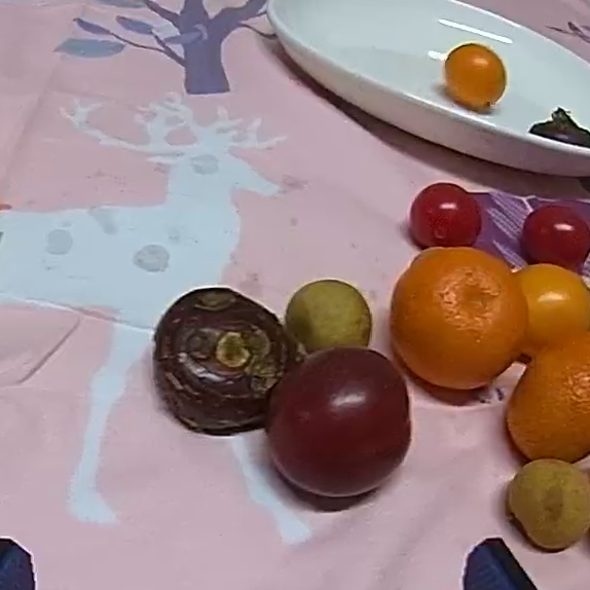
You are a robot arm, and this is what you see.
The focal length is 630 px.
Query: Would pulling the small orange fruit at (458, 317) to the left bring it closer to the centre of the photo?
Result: Yes
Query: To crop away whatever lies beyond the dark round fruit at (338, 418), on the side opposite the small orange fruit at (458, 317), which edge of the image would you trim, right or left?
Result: Left
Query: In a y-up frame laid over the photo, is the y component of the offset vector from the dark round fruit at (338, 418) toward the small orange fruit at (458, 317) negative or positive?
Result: Positive
